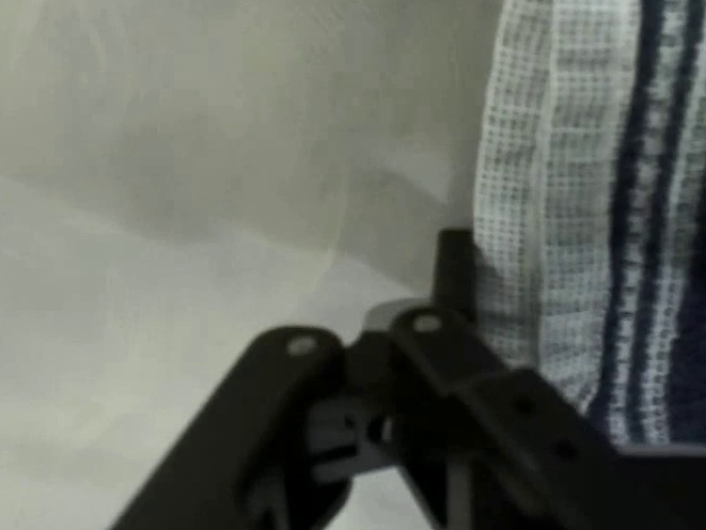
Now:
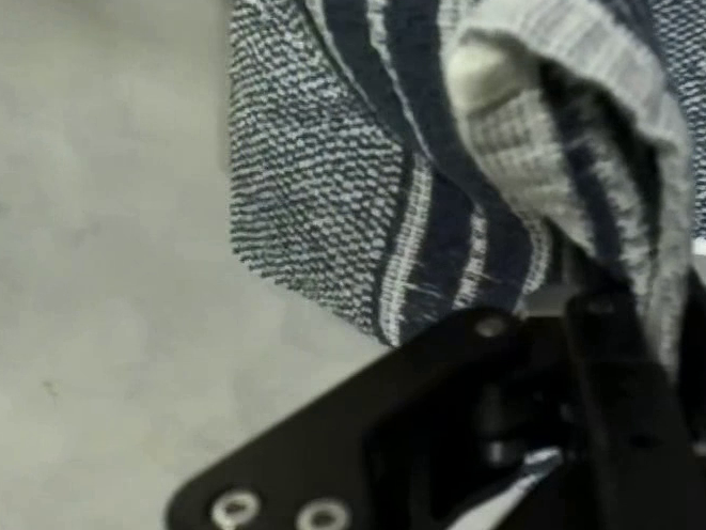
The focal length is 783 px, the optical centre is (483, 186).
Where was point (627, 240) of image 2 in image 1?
moved
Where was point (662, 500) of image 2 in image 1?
on the gripper
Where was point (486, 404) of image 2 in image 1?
on the gripper
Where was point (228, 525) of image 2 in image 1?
on the gripper
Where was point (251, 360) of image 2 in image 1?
out of view
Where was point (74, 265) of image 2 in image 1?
out of view
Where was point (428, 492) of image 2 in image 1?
on the gripper
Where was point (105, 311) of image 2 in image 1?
out of view
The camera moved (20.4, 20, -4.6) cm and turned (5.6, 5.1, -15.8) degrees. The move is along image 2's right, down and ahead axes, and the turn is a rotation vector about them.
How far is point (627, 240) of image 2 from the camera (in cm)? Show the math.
In image 1: it moved, so can't triangulate
Depth ≈ 14.4 cm
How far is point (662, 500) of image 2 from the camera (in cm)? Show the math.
In image 1: it moves with the camera, so can't triangulate
Depth ≈ 7.7 cm
